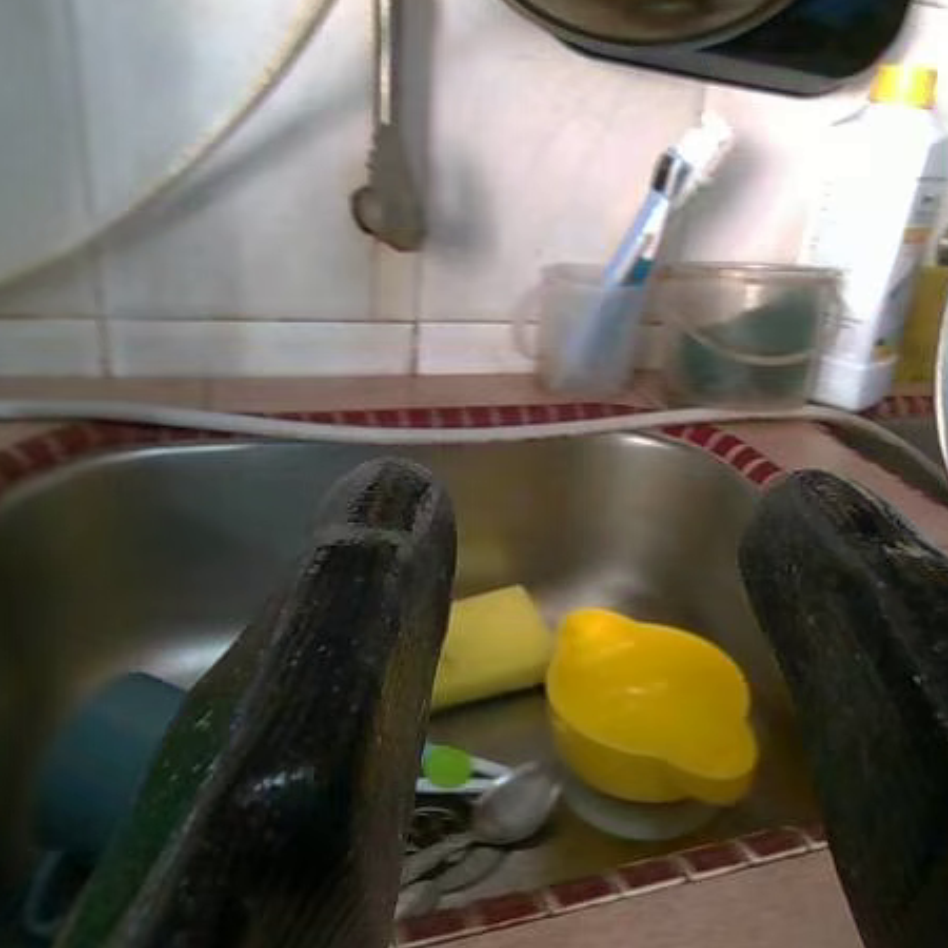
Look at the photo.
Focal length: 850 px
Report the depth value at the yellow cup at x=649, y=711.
About 43.3 cm
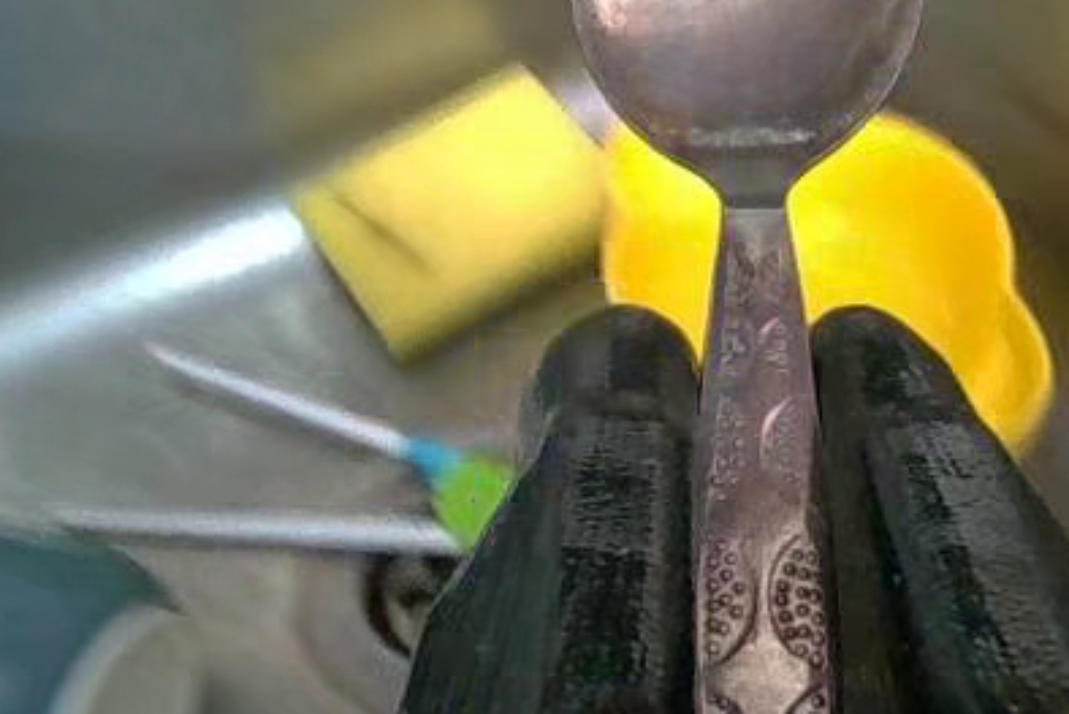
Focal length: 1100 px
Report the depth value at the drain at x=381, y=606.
About 29.2 cm
